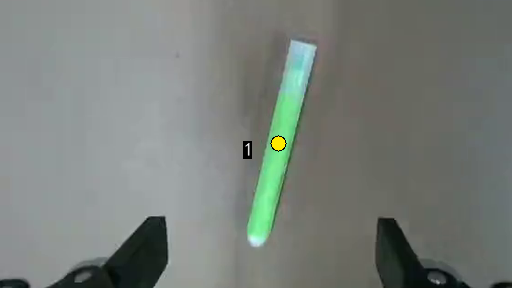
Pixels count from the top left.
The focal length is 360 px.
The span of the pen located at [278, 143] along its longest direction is 13 cm.
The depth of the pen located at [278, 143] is 22 cm.
